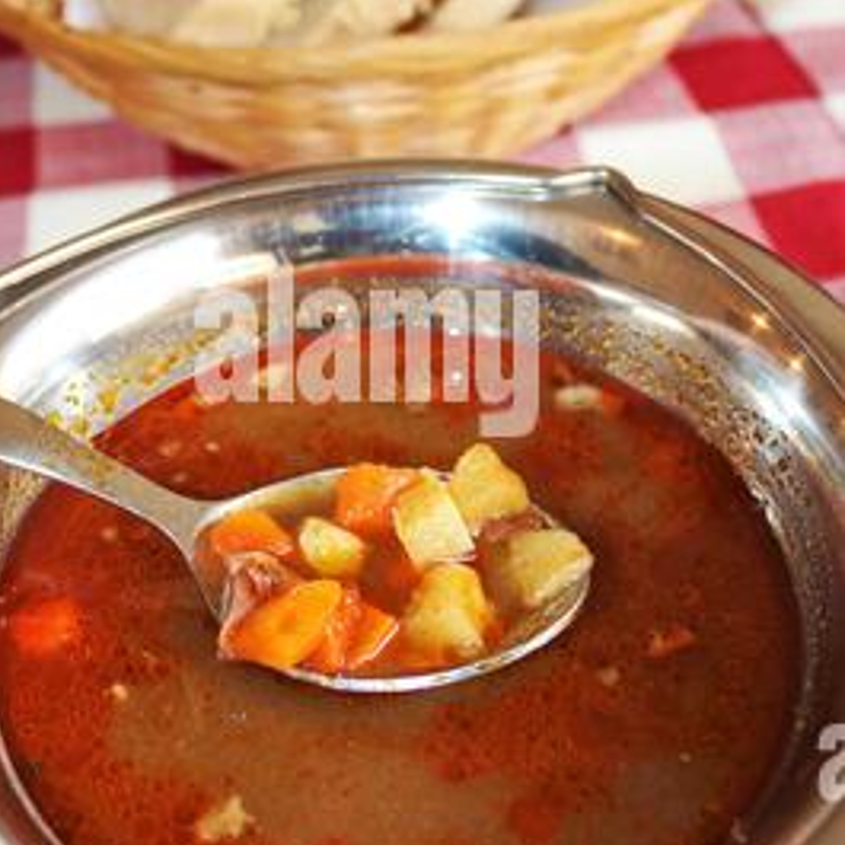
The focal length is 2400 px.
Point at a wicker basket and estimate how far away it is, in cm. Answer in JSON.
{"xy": [432, 71], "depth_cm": 55.2}
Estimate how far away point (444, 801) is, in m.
0.426
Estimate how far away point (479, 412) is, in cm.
51.2
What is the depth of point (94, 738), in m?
0.442
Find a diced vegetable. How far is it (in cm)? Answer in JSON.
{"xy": [285, 626], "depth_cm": 45.0}
